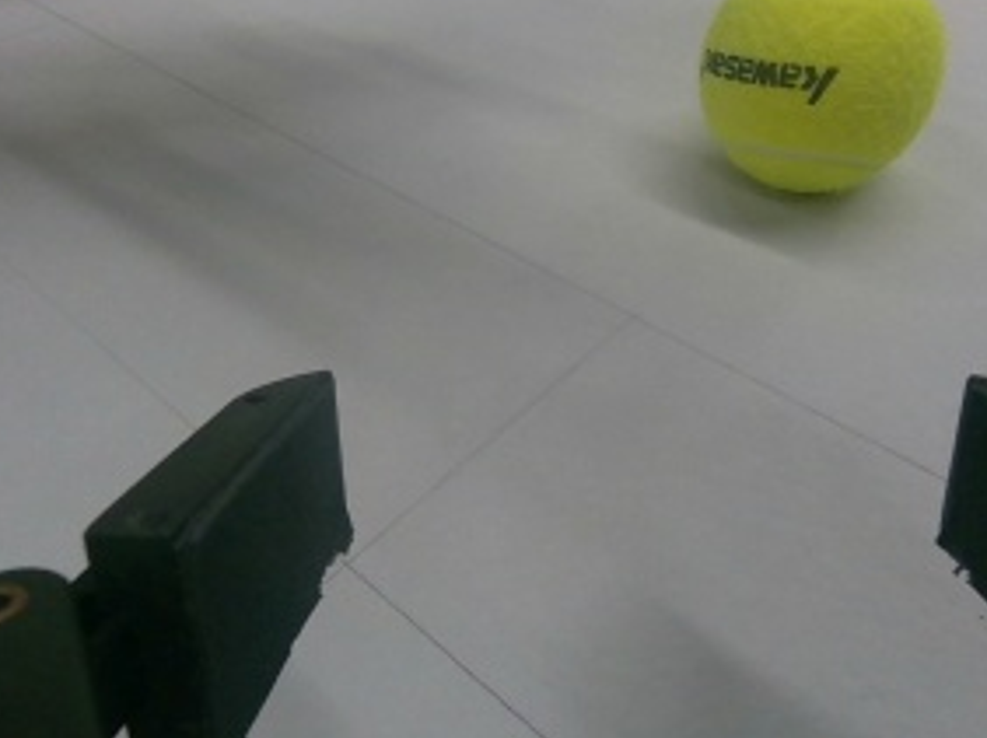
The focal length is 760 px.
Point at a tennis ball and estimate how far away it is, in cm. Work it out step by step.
Position in the image: (824, 50)
Edge pixels: (701, 75), (943, 75)
Span in pixels = 943 - 701 = 242 px
Physical span: about 6.2 cm
Depth = focal length * physical span / span in pixels = 760 * 6.2 / 242 = 19.5 cm
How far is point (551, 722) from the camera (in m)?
0.125
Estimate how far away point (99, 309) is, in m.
0.195
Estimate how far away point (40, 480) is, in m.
0.158
